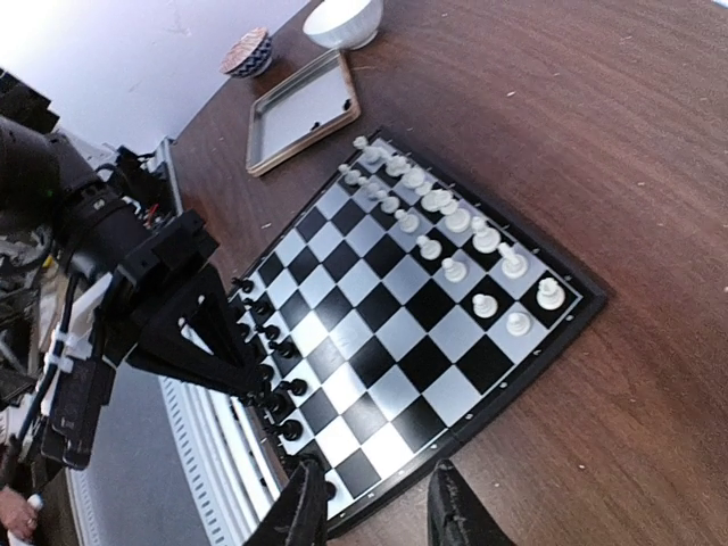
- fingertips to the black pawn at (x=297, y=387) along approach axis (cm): 18.9
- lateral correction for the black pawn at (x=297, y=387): left
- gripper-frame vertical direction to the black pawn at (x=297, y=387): down
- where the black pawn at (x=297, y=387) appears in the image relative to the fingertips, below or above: above
